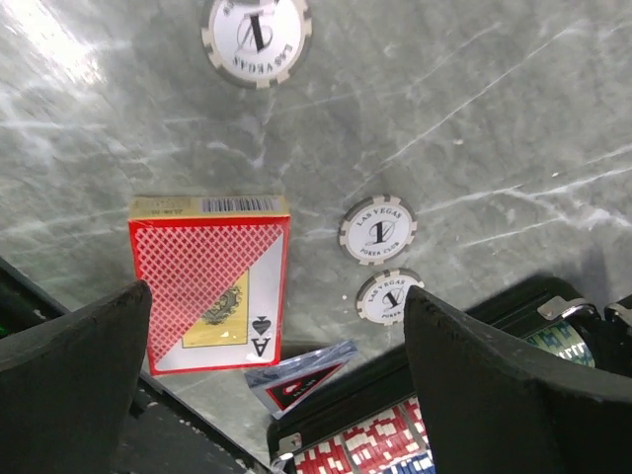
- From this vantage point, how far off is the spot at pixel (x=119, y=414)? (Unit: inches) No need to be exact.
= 5
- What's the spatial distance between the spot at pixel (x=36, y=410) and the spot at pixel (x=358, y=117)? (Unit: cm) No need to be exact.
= 15
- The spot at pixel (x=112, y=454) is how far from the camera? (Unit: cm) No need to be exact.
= 11
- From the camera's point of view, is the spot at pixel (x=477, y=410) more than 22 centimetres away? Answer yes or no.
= no
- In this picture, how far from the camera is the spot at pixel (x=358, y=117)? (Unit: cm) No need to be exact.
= 18
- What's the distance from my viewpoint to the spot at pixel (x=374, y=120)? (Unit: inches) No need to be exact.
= 7
